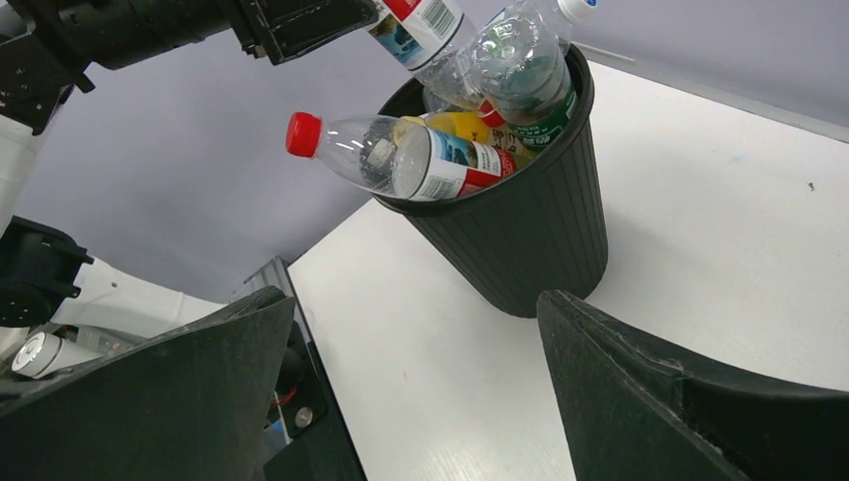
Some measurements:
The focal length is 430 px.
The breadth of the red cap at (x=304, y=124) is about 2.2 centimetres.
The camera sees the red cap at (x=304, y=124) at a depth of 30.7 centimetres.
